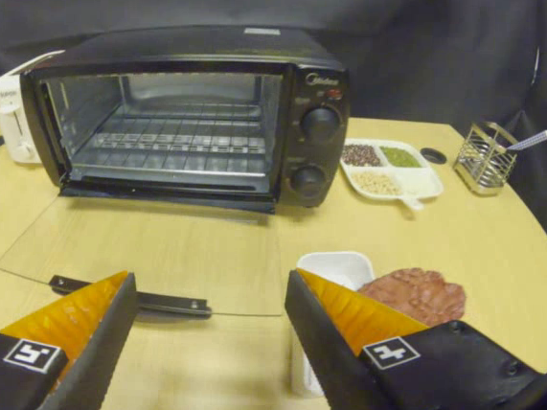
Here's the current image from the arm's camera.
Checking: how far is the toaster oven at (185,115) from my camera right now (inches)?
17.8
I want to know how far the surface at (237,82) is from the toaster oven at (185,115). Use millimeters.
106
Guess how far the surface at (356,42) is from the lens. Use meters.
0.571
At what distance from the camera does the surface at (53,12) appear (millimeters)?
403
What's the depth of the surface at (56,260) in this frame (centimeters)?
27.3
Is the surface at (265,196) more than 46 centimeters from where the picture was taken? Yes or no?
No.
